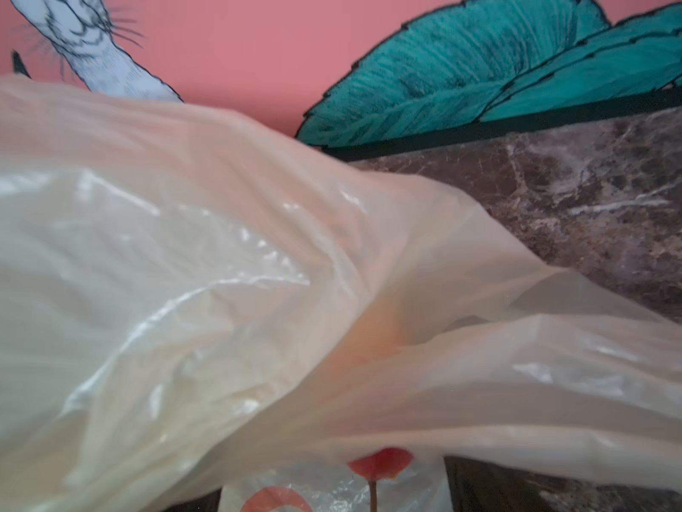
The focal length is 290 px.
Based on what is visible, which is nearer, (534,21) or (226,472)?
(226,472)

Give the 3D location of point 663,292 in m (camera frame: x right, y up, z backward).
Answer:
(0.166, -0.017, -0.152)

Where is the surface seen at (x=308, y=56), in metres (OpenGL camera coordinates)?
(-0.023, 0.131, -0.206)

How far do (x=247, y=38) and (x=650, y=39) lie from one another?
0.26 metres

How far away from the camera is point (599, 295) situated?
0.16 metres

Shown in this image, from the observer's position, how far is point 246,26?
193mm

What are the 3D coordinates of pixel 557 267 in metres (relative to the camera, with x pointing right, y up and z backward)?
(0.125, -0.006, -0.170)

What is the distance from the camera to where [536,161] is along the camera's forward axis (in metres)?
0.21

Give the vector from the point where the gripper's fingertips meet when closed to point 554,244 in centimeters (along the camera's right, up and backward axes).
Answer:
(13.1, 5.9, -8.3)

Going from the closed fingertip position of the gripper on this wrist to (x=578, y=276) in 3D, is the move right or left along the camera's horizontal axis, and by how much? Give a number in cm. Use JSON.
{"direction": "right", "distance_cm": 13.5}

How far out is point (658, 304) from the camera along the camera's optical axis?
150mm

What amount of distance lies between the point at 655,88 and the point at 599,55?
0.05 metres

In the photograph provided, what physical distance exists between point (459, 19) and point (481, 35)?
18 millimetres

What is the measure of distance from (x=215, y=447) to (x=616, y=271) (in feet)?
0.69

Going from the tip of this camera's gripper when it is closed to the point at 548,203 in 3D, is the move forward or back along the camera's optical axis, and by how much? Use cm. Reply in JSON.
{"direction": "forward", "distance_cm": 9.6}

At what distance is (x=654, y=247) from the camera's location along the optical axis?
16.3 centimetres

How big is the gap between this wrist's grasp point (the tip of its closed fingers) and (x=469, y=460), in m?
0.04

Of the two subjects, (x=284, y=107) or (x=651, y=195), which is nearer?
(x=651, y=195)

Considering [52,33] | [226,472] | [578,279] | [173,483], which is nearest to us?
[173,483]

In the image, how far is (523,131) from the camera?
0.724 ft

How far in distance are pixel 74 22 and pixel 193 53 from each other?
0.08 m

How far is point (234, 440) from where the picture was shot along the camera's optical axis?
137 millimetres

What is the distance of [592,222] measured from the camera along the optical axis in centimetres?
17.7

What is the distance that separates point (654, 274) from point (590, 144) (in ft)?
0.30

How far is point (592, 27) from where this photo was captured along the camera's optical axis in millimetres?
180

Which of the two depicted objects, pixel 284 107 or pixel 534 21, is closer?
pixel 534 21

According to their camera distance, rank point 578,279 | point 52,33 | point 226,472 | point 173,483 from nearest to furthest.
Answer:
point 173,483 < point 226,472 < point 578,279 < point 52,33
